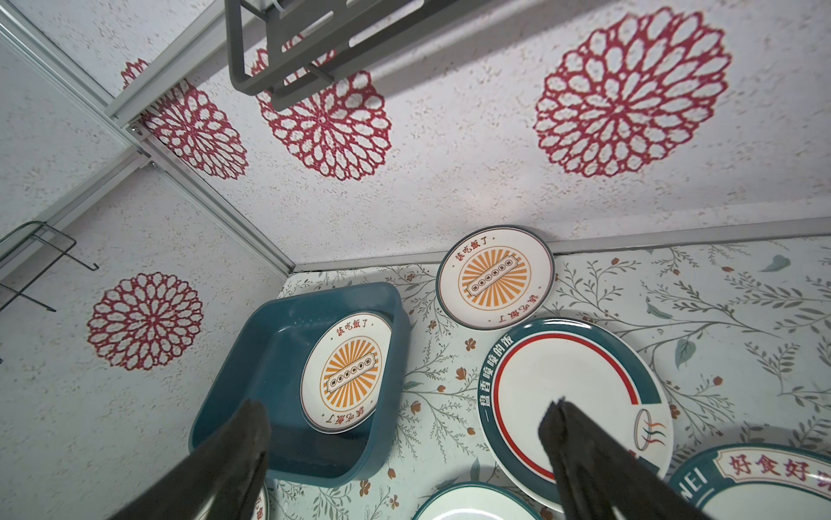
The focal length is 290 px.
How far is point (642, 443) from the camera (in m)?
0.268
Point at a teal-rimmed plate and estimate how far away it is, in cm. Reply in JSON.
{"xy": [468, 501], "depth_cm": 30.1}
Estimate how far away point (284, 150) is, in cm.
49.4
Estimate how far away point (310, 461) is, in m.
0.412
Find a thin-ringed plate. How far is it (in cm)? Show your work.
Position in the image: (494, 278)
Edge pixels: (436, 278), (553, 278)
Size in the image = 553 - 436 = 117 px
Real size ≈ 17.5 cm
Distance = focal length × real size / size in the image = 290 × 17.5 / 117 = 43.4 cm
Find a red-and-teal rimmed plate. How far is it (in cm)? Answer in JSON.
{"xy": [555, 358], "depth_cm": 34.6}
